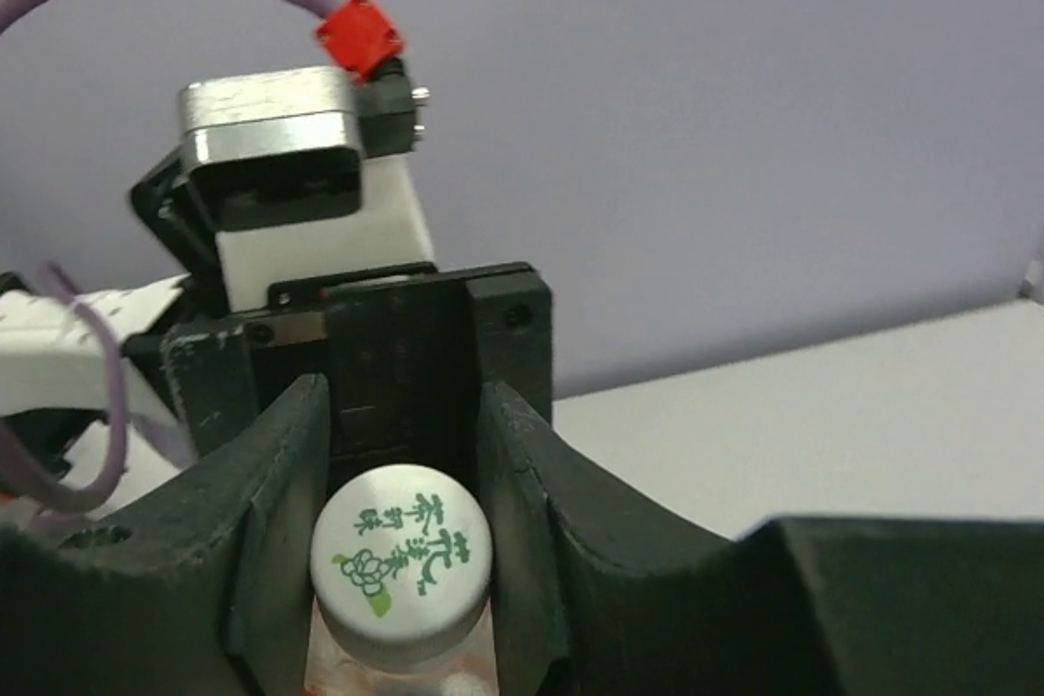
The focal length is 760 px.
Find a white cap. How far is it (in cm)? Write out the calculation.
Pixel: (400, 539)
Edge pixels: (401, 464), (401, 668)
Size in pixels = 668 − 464 = 204 px
Real size ≈ 3.1 cm
Depth = focal length × real size ÷ size in pixels = 760 × 3.1 ÷ 204 = 11.5 cm
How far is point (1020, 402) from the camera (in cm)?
72.2
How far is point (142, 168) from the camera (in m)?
0.636
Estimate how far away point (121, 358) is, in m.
0.355
